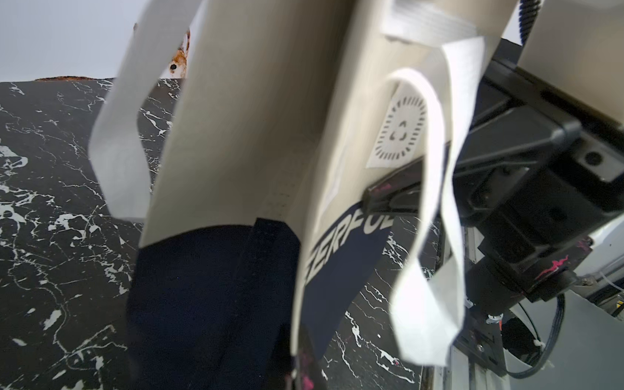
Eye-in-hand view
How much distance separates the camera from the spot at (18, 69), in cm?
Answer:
Around 38 cm
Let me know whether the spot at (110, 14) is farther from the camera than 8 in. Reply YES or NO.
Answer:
YES
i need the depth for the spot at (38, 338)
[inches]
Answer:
Around 7 in
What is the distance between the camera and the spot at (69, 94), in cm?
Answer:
Around 39 cm
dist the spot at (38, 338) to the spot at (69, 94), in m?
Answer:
Around 0.40 m
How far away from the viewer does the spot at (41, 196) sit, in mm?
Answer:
Around 248 mm
